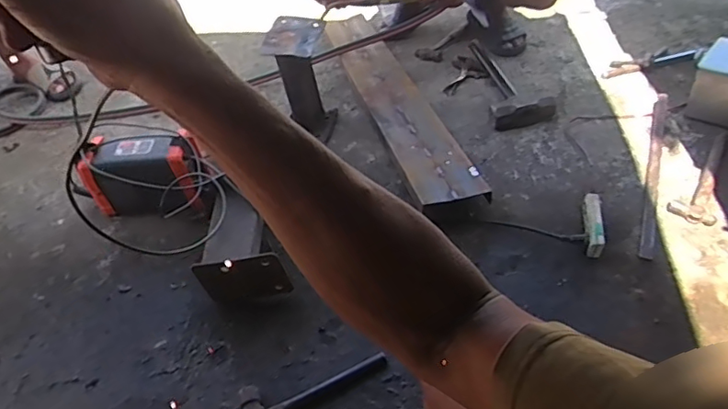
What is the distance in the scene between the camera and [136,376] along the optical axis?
39.75 inches

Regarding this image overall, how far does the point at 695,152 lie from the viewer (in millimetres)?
1077

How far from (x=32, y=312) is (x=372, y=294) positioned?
1081 millimetres

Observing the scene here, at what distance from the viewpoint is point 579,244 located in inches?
39.10

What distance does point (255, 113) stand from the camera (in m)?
0.28

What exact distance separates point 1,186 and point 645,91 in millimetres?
1590

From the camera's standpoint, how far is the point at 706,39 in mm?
1357

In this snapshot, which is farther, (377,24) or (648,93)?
(377,24)

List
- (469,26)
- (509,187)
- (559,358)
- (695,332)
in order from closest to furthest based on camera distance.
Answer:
(559,358), (695,332), (509,187), (469,26)

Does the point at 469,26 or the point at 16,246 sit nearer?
the point at 16,246

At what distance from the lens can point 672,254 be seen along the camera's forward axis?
95.6 centimetres

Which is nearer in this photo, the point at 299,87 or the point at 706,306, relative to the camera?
the point at 706,306

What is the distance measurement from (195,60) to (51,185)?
1.31m

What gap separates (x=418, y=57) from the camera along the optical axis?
1.62m

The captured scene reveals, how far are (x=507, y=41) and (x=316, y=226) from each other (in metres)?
1.43

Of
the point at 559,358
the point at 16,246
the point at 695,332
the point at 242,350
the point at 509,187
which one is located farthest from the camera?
the point at 16,246

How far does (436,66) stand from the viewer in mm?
1569

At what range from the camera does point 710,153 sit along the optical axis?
3.436ft

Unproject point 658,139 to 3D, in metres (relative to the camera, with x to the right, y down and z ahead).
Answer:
(0.624, -0.138, 1.135)

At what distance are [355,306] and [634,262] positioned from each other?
793mm

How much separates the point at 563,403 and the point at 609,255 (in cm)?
79.9

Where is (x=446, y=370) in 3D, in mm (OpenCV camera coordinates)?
(53, 107, 348)

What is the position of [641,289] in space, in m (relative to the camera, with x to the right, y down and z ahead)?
(0.481, 0.148, 0.924)
